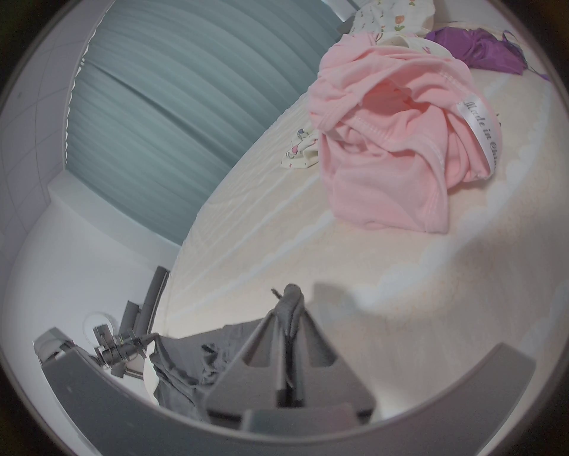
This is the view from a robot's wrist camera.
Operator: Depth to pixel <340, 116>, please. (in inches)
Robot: I'd say 4.0 inches.
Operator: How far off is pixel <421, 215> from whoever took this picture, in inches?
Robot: I'd estimate 2.7 inches.
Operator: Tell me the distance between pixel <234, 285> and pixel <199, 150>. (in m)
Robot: I'd say 1.563 meters.
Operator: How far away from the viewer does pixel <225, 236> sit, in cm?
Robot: The depth is 34.6 centimeters.
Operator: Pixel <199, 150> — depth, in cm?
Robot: Approximately 128.4 centimeters.
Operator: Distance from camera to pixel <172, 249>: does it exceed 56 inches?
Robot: Yes.
